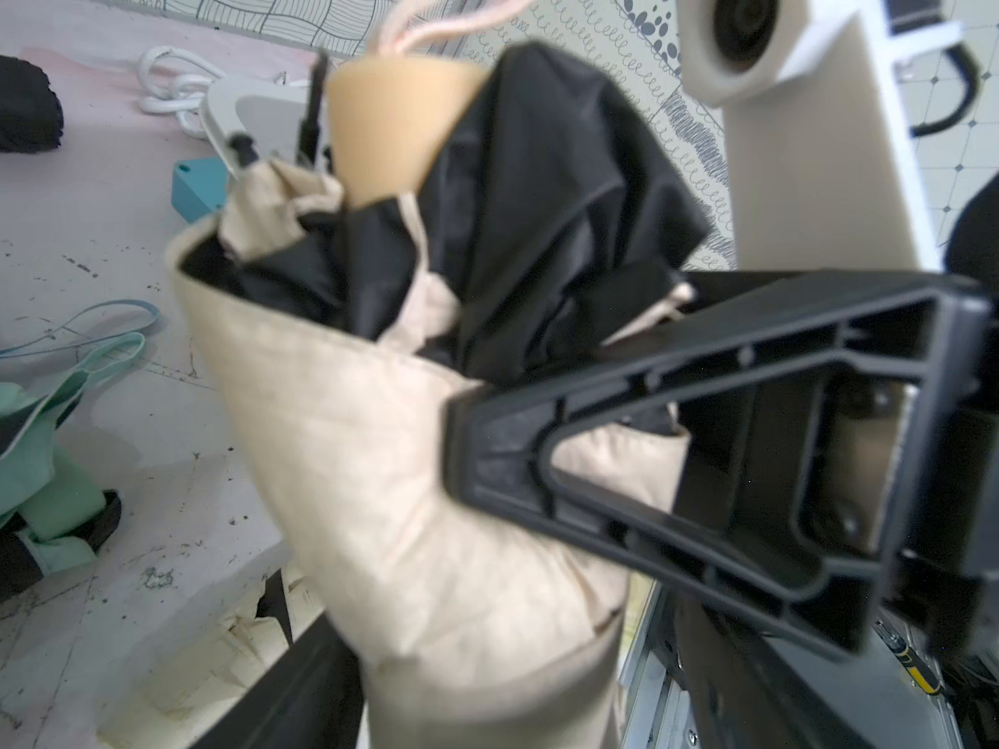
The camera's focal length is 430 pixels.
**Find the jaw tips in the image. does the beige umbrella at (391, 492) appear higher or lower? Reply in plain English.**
The beige umbrella at (391, 492) is higher in the image.

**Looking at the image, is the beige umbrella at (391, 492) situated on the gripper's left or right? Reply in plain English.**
The lateral correction needed for the beige umbrella at (391, 492) is to the left.

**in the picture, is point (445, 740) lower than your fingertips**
Yes.

